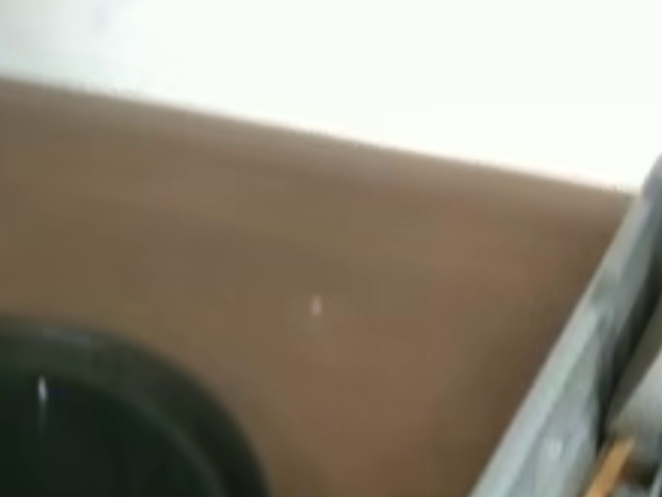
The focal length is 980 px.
**Question:** Of the spot at pixel column 504, row 179 and the spot at pixel column 94, row 414, which lies nearer to the camera? Answer in a sentence.
**Answer:** The spot at pixel column 94, row 414 is nearer the lens.

**Question:** So how far away from us is the spot at pixel column 218, row 91 in this picture? Answer in a sentence.
**Answer:** It's roughly 79.2 cm from the lens.

**Question:** Quick check: how far is the spot at pixel column 218, row 91 from the spot at pixel column 594, row 97? Answer in a sentence.
**Answer:** My estimate is 29.8 cm.

**Question:** How far from the spot at pixel column 115, row 37 is the spot at pixel column 356, row 245? Tell me briefly.
**Answer:** 30.9 cm

**Question:** What's the range from the camera to the spot at pixel column 356, row 245? Tell me briefly.
**Answer:** 62.5 cm from the camera.

**Question:** Estimate the distance between the camera and the spot at pixel column 594, row 97. Tell me briefly.
**Answer:** Maybe 65.6 cm.

